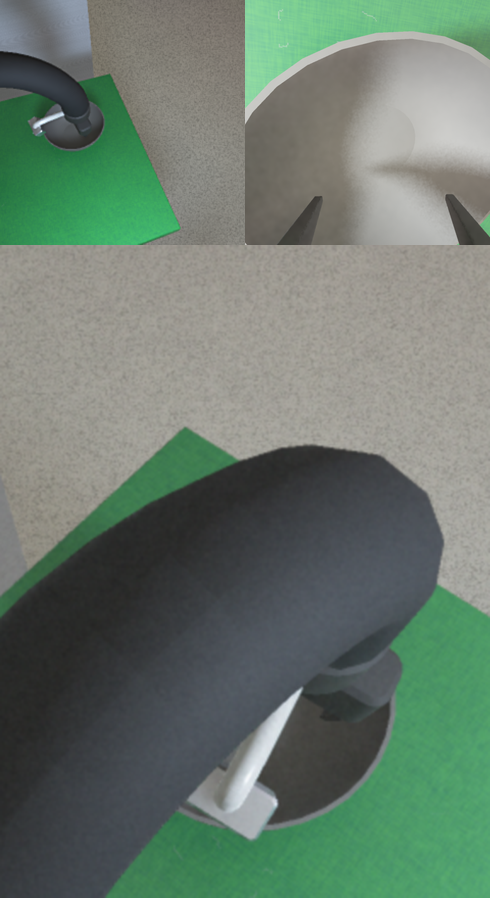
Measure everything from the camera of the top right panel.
Of the pair the bowl at pixel column 373, row 144 and the surface at column 340, row 95, the one farther out is the bowl at pixel column 373, row 144.
Of the pair the surface at column 425, row 120 and the surface at column 292, row 139, the one farther out is the surface at column 425, row 120.
Of the pair the surface at column 312, row 130 and the surface at column 340, row 5, the one farther out is the surface at column 312, row 130.
Of the pair the surface at column 415, row 126 and the surface at column 454, row 4, the one farther out is the surface at column 415, row 126.
Taking depth into account, the surface at column 425, row 120 and the bowl at pixel column 373, row 144 are 4.8 centimetres apart.
The surface at column 312, row 130 lies at a distance from the surface at column 340, row 95 of about 3.4 centimetres.
